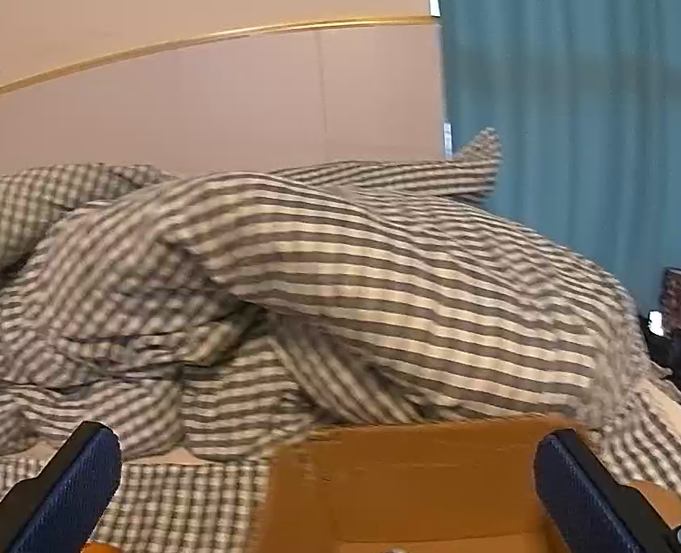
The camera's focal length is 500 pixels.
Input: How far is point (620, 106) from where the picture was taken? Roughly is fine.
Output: About 1.4 m
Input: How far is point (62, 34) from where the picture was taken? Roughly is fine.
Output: About 1.2 m
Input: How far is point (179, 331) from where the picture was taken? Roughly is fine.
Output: About 0.6 m
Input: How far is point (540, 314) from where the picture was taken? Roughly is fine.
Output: About 0.4 m
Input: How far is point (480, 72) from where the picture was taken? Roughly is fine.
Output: About 1.4 m
